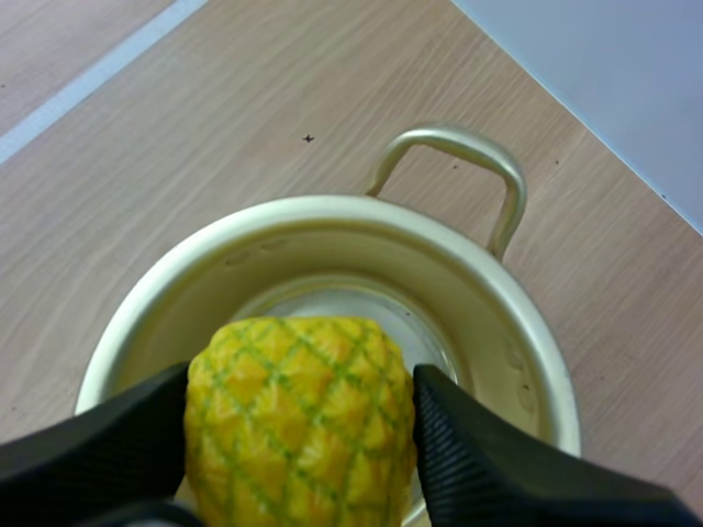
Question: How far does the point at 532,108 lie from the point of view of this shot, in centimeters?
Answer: 23.2 cm.

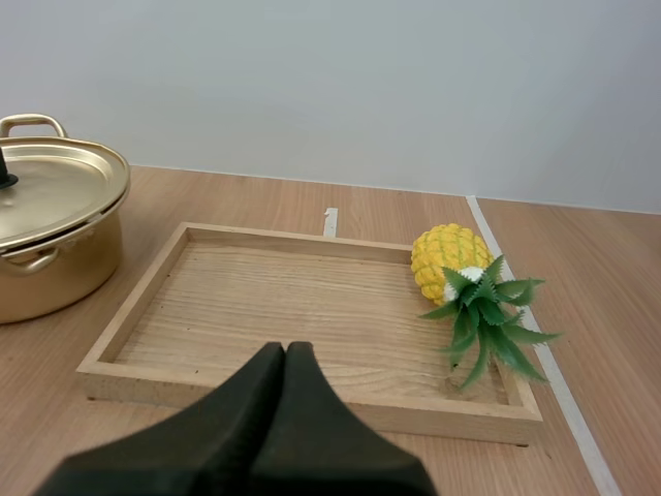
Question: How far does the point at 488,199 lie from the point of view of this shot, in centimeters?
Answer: 48.1 cm.

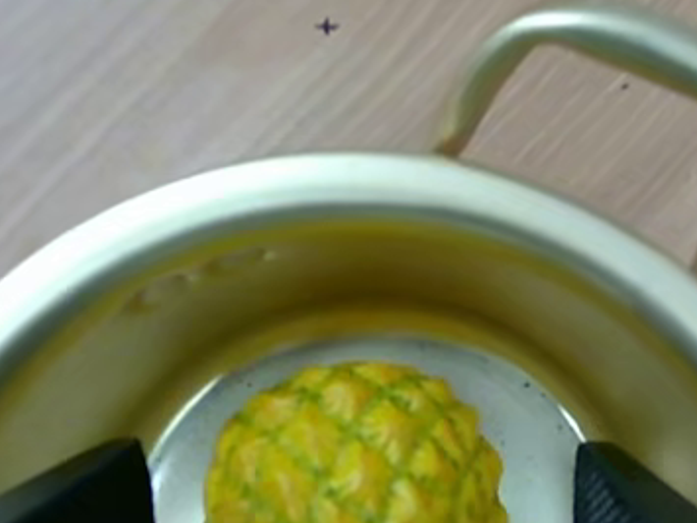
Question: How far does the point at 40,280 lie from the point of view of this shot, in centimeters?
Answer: 12.2 cm.

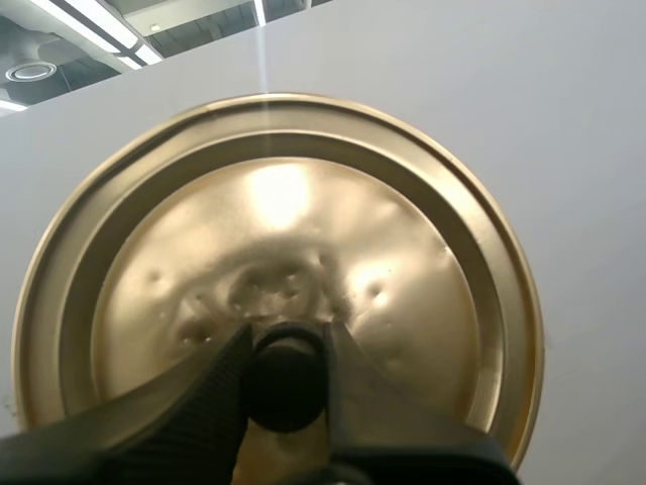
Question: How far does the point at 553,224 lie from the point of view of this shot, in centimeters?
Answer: 28.0 cm.

